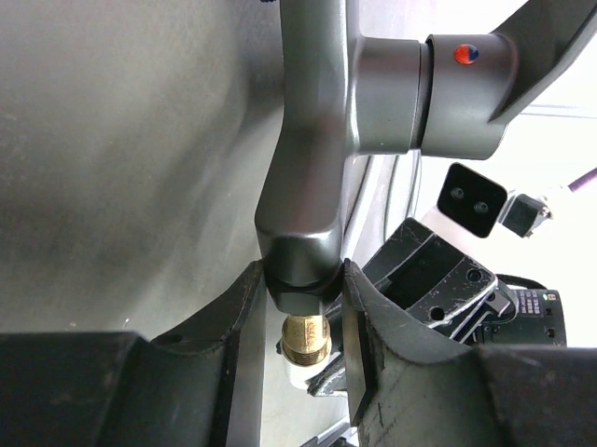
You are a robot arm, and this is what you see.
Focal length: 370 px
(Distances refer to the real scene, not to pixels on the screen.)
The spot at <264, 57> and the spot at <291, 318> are 5.1 inches apart.
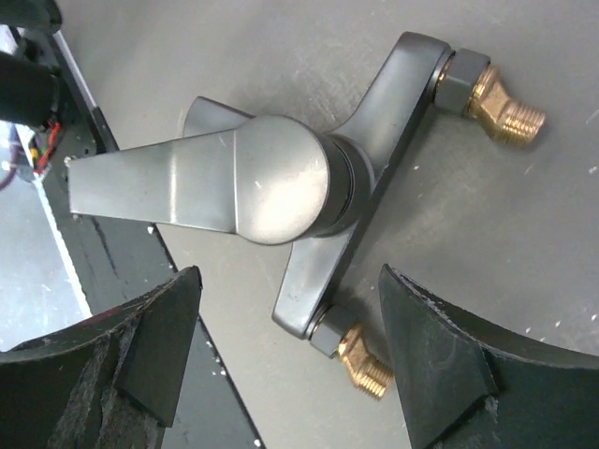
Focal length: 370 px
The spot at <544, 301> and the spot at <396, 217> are 3.2 inches apart.
